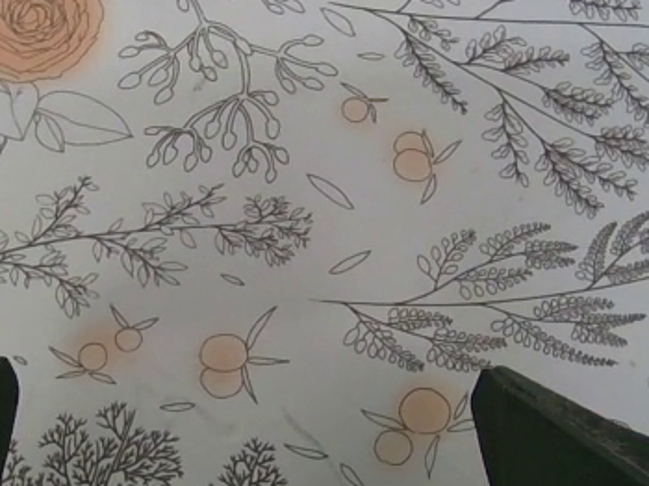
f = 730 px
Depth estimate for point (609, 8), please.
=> 20.5 cm
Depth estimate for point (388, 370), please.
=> 17.0 cm
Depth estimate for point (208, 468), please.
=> 15.9 cm
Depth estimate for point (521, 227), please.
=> 18.4 cm
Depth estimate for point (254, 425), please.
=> 16.3 cm
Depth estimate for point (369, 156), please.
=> 18.6 cm
